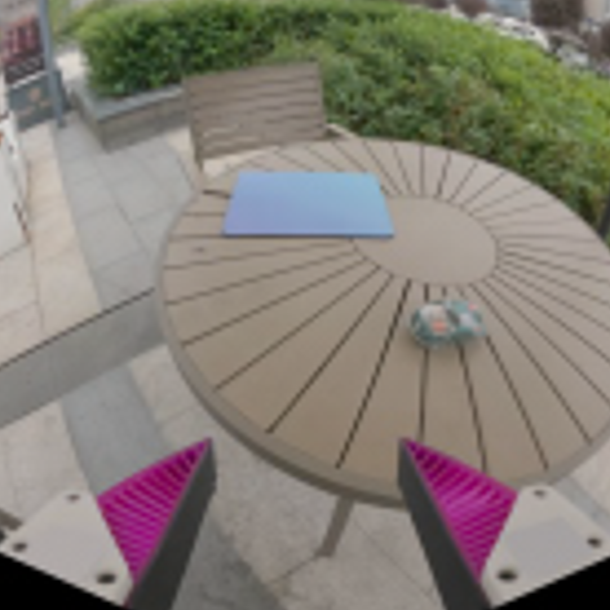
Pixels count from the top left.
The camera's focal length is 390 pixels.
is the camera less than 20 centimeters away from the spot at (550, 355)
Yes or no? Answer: no
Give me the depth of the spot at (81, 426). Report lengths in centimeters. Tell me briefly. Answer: Looking through the camera, the spot at (81, 426) is about 108.8 centimeters away.
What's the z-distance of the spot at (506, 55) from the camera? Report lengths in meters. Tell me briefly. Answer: From the lens, the spot at (506, 55) is about 2.237 meters away.
